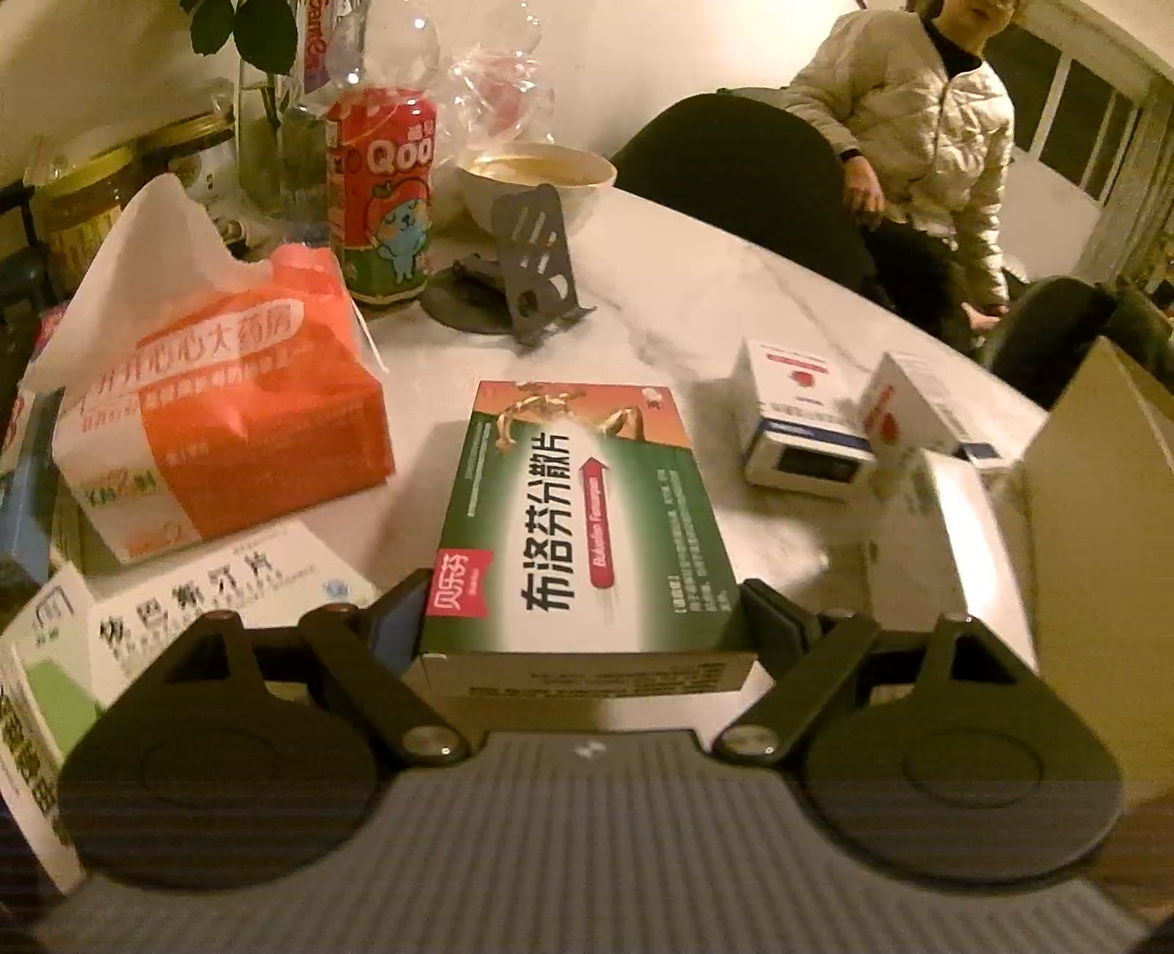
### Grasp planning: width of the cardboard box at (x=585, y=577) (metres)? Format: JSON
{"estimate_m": 0.075}

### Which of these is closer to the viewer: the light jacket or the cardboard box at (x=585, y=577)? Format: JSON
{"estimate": "cardboard box"}

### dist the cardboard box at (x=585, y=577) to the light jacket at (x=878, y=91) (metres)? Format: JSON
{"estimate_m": 1.083}

